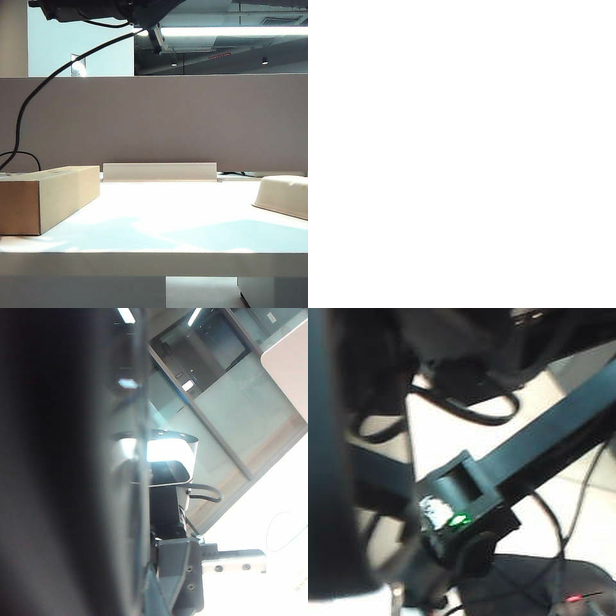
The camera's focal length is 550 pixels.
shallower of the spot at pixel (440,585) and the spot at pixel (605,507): the spot at pixel (440,585)
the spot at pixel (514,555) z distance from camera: 0.68 m
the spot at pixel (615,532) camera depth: 3.25 m
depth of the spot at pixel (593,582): 0.73 m
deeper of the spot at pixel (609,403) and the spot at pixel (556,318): the spot at pixel (609,403)
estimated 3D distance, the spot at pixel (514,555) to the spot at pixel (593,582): 0.12 m
